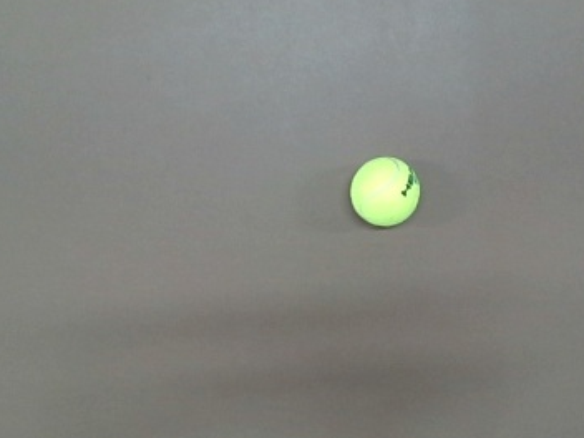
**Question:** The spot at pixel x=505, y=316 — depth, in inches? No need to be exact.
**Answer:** 24 inches.

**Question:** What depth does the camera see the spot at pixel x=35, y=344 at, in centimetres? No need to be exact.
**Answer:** 64 centimetres.

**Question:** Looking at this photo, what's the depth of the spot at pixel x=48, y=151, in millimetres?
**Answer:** 606 millimetres.

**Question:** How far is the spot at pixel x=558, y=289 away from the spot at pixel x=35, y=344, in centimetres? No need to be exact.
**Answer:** 51 centimetres.

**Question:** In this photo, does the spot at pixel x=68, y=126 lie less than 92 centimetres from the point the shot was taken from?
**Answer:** Yes.

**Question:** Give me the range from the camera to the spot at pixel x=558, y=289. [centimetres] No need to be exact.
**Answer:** 61 centimetres.

